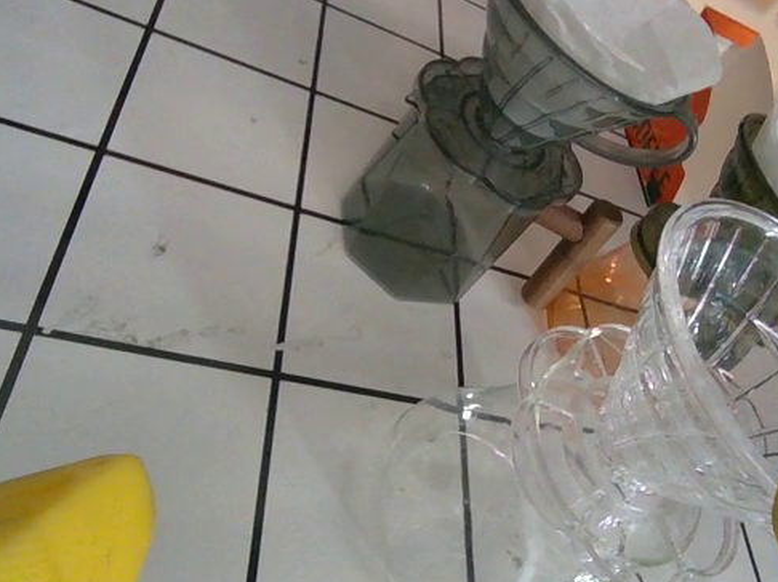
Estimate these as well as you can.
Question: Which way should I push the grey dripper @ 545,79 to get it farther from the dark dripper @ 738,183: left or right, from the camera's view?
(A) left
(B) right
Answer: (A)

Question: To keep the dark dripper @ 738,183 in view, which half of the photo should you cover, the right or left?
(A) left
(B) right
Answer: (A)

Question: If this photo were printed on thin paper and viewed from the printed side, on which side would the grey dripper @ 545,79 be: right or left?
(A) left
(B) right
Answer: (B)

